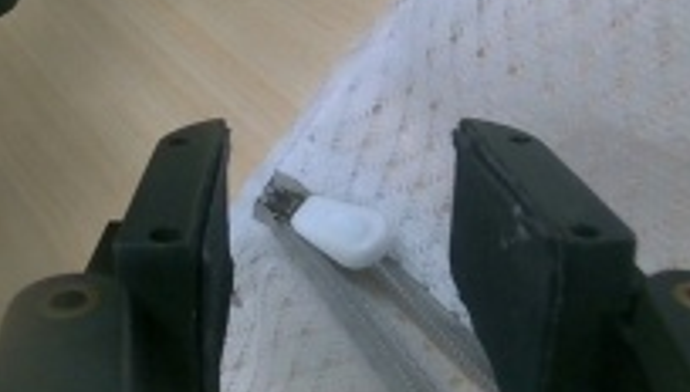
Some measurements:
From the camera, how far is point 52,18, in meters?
0.209 m
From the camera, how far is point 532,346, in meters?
0.073 m
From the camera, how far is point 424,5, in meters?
0.141 m
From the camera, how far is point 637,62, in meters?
0.117 m
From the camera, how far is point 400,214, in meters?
0.130 m
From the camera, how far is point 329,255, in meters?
0.126 m
